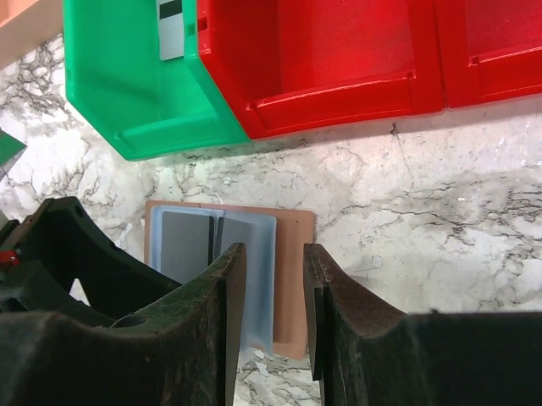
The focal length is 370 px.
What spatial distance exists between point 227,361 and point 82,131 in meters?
0.355

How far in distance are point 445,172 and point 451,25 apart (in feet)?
0.286

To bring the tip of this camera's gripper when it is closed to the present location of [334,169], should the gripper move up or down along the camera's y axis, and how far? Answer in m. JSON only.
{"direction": "up", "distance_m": 0.042}

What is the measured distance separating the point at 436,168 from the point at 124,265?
0.650ft

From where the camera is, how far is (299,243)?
25.6 cm

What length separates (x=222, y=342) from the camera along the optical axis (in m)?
0.094

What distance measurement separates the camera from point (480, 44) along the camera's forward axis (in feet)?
0.655

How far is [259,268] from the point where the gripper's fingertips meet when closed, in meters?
0.120

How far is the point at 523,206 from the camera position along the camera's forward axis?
191mm

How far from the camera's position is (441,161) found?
0.212 metres

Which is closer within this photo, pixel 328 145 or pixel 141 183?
pixel 328 145

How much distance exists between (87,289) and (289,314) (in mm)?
131

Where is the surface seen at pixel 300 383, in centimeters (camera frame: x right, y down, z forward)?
(2.1, 13.0, 26.0)

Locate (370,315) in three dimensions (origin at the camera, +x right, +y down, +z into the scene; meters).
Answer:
(0.021, 0.024, 0.075)

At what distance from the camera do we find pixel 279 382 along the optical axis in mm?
269

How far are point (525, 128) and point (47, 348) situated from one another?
23.0cm

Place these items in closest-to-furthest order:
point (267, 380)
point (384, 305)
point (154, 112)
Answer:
point (384, 305)
point (267, 380)
point (154, 112)

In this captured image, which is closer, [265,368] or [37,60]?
[265,368]

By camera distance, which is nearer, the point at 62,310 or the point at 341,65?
the point at 62,310

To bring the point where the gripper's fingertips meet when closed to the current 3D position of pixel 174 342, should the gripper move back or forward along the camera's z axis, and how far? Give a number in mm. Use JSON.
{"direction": "back", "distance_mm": 92}

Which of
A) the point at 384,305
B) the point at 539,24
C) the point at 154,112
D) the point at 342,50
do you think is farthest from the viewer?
the point at 154,112

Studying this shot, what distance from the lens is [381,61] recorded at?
228mm

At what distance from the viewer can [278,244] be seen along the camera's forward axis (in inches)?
10.42

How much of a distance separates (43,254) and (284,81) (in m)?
0.184

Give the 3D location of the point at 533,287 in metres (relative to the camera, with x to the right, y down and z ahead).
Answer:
(0.142, 0.046, 0.189)

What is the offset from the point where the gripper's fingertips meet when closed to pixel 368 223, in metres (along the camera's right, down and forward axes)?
(0.062, -0.006, 0.086)

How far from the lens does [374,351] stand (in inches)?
1.72
